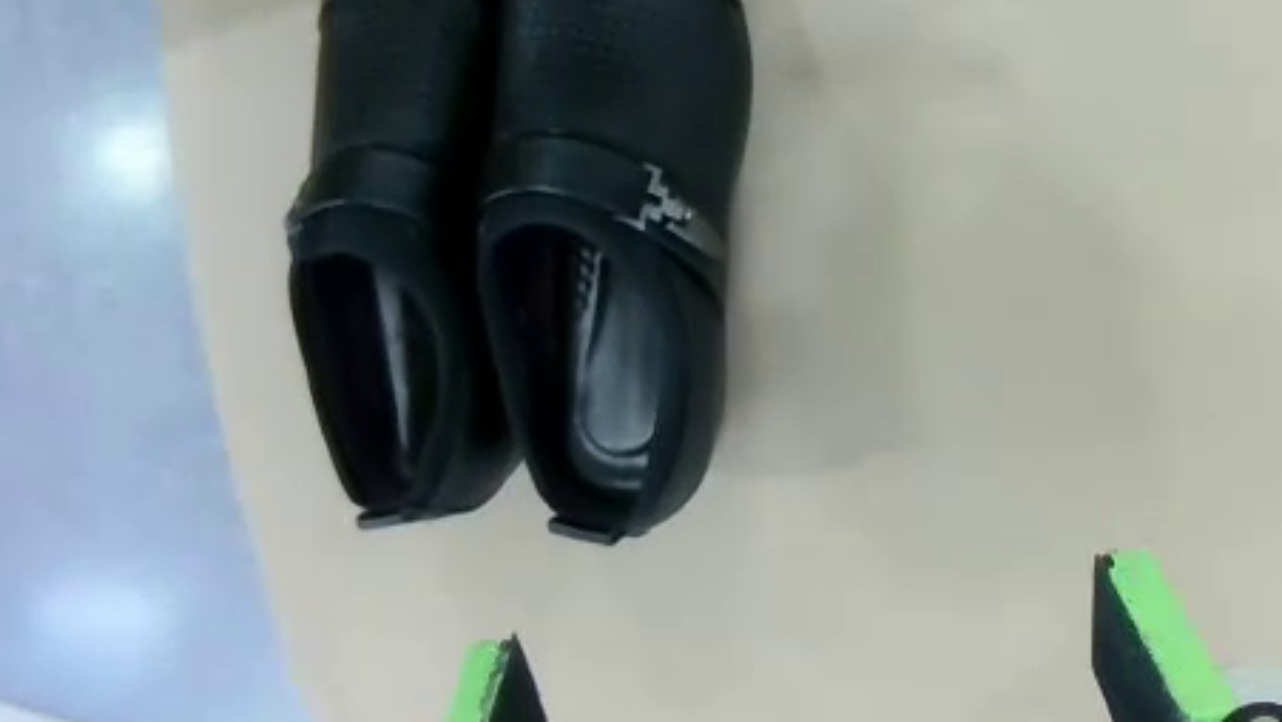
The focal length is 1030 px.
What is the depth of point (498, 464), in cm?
39.7
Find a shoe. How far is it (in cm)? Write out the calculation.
Pixel: (621, 132)
Edge pixels: (491, 155), (735, 176)
Size in pixels = sqrt((735 - 491)^2 + (176 - 155)^2) = 245 px
Actual size: about 8.8 cm
Depth = focal length * actual size / size in pixels = 1030 * 8.8 / 245 = 37.0 cm
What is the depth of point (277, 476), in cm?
49.2
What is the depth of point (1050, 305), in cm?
40.0
